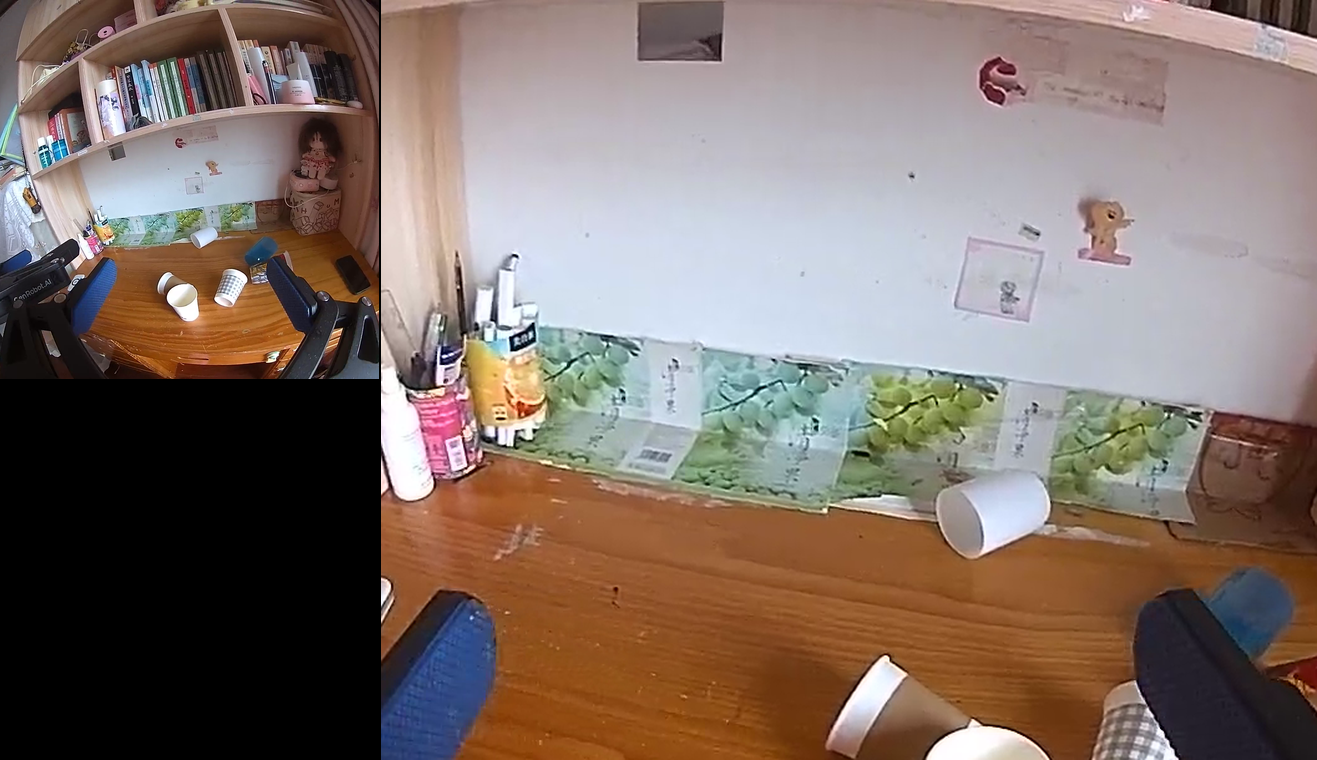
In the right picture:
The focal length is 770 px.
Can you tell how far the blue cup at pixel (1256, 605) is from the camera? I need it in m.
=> I'd estimate 0.521 m.
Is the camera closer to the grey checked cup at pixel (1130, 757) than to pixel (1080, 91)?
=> yes
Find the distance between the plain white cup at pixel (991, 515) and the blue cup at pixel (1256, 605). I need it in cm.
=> About 23.6 cm.
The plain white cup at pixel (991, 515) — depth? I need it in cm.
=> About 62.6 cm from the camera.
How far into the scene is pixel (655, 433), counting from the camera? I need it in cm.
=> I'd estimate 78.2 cm.
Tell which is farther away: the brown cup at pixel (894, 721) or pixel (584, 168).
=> My answer is pixel (584, 168).
